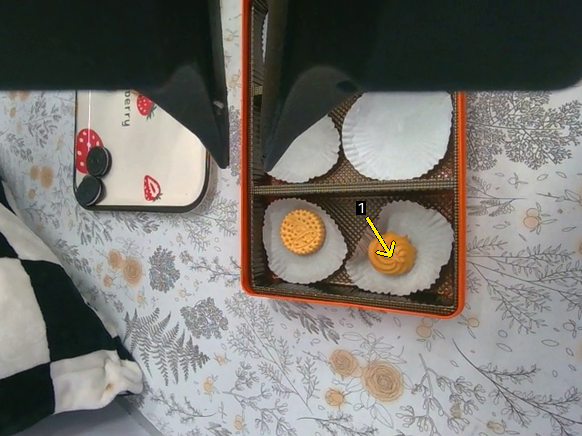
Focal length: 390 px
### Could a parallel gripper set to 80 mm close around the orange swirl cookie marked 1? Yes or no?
yes

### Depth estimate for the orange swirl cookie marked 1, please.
It's 353 mm away.

